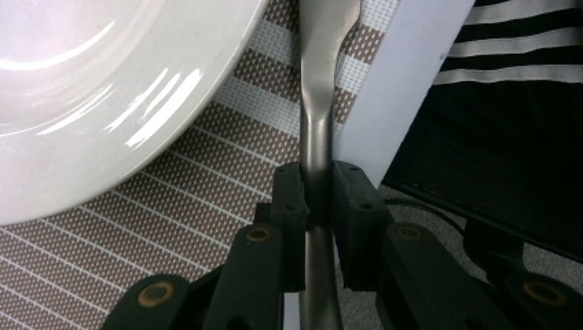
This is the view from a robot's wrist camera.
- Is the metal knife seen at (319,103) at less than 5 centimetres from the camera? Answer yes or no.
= No
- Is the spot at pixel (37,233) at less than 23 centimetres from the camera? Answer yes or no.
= Yes
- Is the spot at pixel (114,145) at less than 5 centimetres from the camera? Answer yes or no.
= No
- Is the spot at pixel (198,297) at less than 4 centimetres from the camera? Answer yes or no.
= No
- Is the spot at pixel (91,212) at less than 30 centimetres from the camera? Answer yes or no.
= Yes
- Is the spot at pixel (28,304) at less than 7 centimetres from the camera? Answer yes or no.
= No
